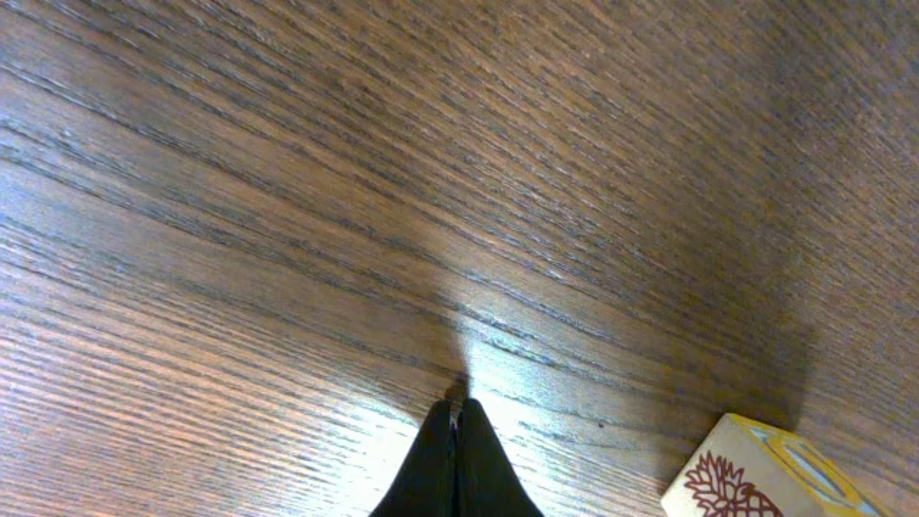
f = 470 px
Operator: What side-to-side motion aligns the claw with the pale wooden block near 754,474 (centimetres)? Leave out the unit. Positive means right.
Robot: +7
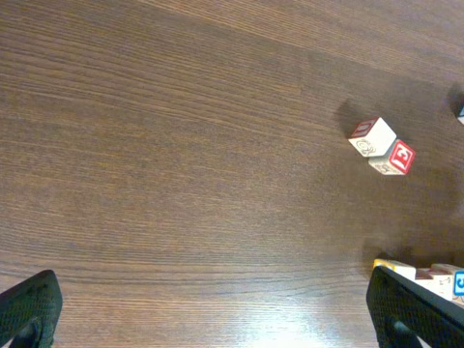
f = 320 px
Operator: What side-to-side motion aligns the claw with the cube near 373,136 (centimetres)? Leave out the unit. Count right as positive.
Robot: +17
